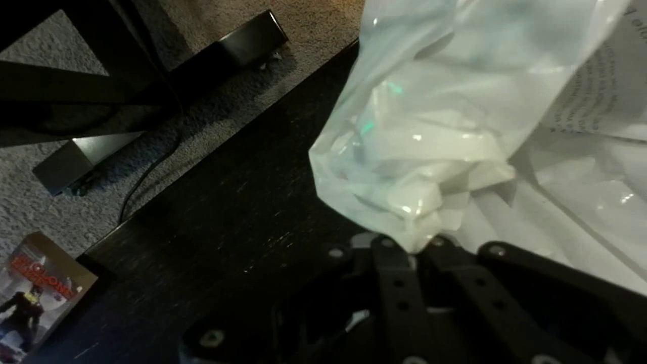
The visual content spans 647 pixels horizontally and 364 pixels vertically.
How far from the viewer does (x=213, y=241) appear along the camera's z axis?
0.537m

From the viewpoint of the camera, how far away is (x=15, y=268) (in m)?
0.513

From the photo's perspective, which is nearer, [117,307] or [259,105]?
[117,307]

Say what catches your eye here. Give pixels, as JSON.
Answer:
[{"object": "white bag", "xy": [434, 152]}]

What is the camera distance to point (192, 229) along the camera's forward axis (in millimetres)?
533

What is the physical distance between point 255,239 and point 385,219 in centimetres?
42.3

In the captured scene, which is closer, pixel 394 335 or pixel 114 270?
pixel 394 335

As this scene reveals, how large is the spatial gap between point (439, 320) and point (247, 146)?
0.447 meters

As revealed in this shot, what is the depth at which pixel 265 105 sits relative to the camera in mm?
916

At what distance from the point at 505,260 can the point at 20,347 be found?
2.214ft

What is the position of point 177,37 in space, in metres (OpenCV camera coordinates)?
(-0.340, -0.338, 0.848)

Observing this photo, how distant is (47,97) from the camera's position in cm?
42.7

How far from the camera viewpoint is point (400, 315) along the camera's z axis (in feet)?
0.281

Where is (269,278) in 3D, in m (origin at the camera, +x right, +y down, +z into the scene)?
(-0.017, 0.027, 0.108)

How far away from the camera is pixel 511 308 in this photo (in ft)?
0.289

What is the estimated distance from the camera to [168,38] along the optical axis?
84.9 centimetres

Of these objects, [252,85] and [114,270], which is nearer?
[114,270]
